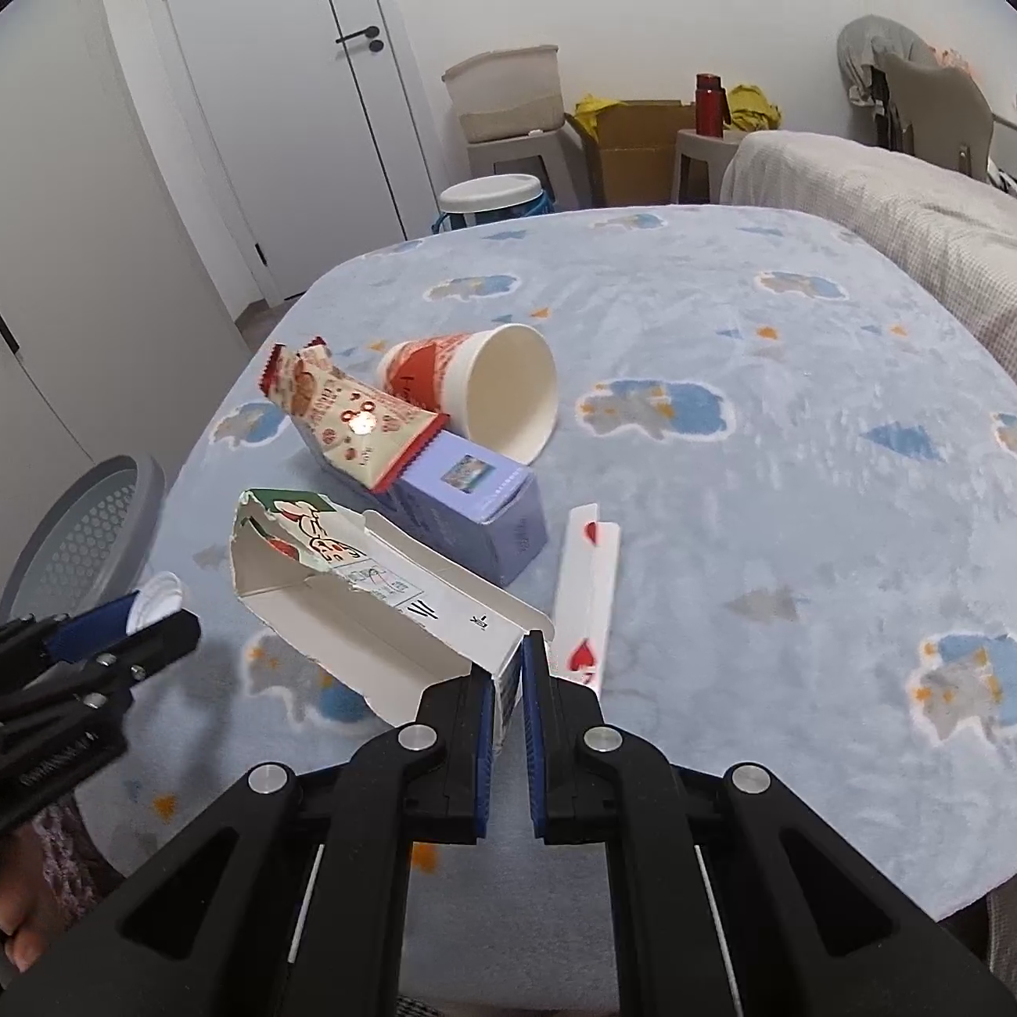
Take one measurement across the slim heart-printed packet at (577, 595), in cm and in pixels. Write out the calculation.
Actual size ≈ 2.3 cm
Edge pixels: (556, 592), (614, 601)
Size in the image = √((614 − 556)² + (601 − 592)²) = 59 px
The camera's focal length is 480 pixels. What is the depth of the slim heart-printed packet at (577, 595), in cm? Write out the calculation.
Distance = focal length × actual size ÷ size in the image = 480 × 2.3 ÷ 59 = 18.7 cm
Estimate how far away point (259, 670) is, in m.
0.20
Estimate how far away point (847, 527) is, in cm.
18.1
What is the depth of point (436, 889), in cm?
12.9
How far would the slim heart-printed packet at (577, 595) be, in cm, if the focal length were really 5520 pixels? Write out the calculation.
Distance = focal length × actual size ÷ size in the image = 5520 × 2.3 ÷ 59 = 215.2 cm
